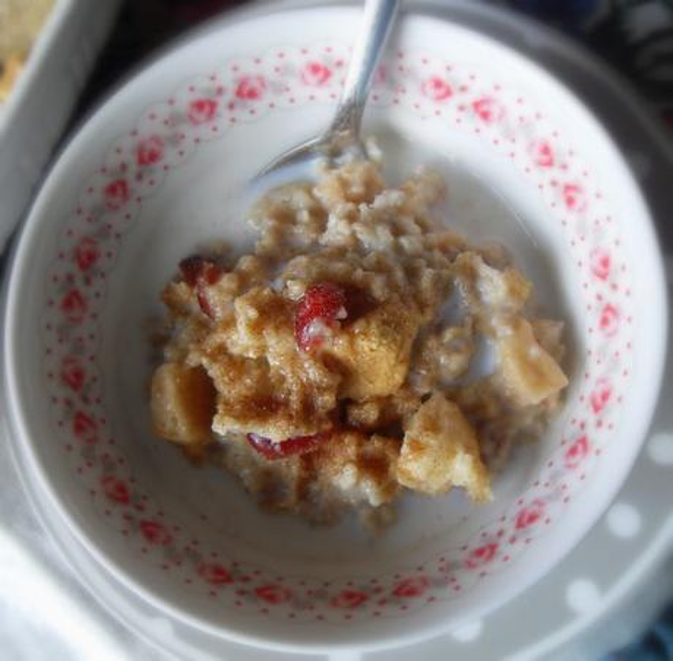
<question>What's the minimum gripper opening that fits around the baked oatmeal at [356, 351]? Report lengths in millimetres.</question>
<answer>It's about 85 millimetres across.</answer>
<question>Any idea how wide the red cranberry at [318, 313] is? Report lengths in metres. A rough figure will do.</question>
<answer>My estimate is 0.01 metres.</answer>
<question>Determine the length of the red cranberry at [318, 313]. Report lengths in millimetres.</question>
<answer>I make the red cranberry at [318, 313] about 15 millimetres.</answer>
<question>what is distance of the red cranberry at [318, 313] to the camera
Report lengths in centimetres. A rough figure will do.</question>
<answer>31 centimetres from the camera.</answer>
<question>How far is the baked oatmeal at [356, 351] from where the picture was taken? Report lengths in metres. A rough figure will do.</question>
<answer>Looks like 0.31 metres.</answer>
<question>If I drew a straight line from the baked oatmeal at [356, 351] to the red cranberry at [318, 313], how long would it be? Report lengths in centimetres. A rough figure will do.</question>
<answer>1 centimetre</answer>
